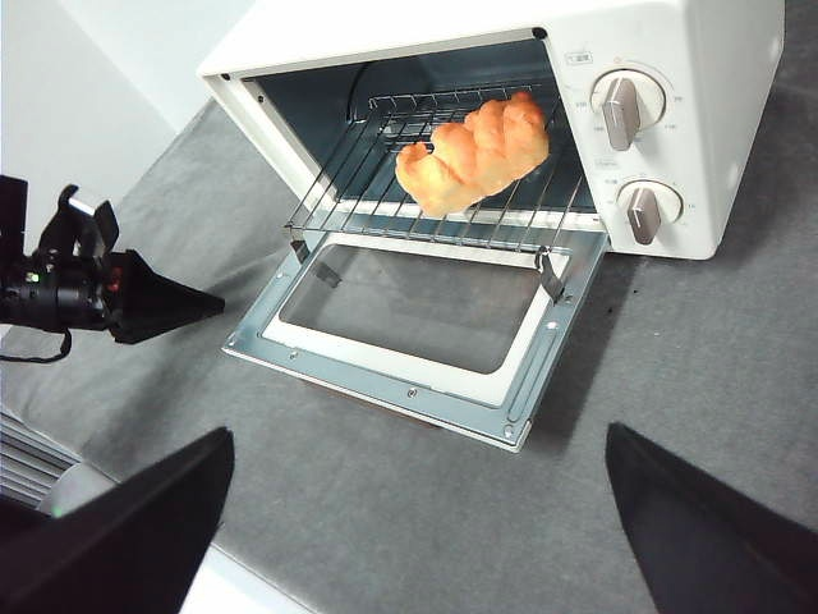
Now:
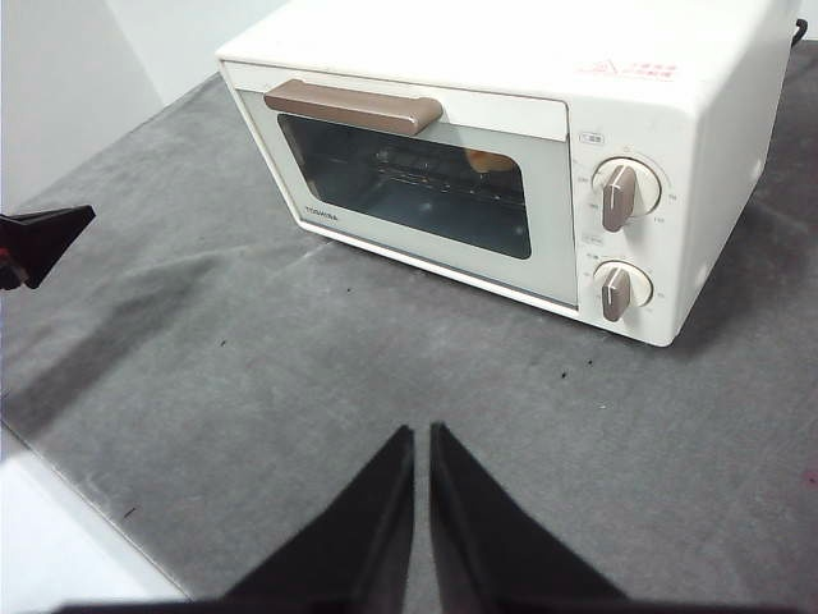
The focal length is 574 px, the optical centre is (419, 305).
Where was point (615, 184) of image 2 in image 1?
[613, 100]
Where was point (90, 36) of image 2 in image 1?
[94, 87]
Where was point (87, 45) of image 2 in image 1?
[94, 96]
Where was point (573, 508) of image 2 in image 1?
hidden
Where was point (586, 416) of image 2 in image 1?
[640, 347]
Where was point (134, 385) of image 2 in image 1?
[201, 407]
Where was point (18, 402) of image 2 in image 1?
[101, 445]
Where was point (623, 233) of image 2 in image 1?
[636, 150]
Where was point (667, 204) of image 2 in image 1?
[675, 107]
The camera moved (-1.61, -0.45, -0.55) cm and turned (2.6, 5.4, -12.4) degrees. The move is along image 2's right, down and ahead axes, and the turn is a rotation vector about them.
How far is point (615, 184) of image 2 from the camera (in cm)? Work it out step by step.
In image 1: (613, 100)
Lens distortion: small
Without the rotation = (613, 100) rotated by (-2.6, -5.4, 12.4) degrees = (587, 173)
Shift in x = 587 - 615 = -28 px
Pixels from centre = 587 - 419 = 168 px
Depth = (focal length × move right - pixels from centre × move ahead) / shift = (574 × (-1.61) - 168 × (-0.55)) / (-28) = (-924.14 - (-92.4)) / (-28) = -831.74 / (-28) = 29.7 cm
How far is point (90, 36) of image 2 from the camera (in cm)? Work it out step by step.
In image 1: (94, 87)
Lens distortion: small
Without the rotation = (94, 87) rotated by (-2.6, -5.4, 12.4) degrees = (81, 32)
Shift in x = 81 - 90 = -9 px, too small to triangulate
Depth ≈ 138.0 cm
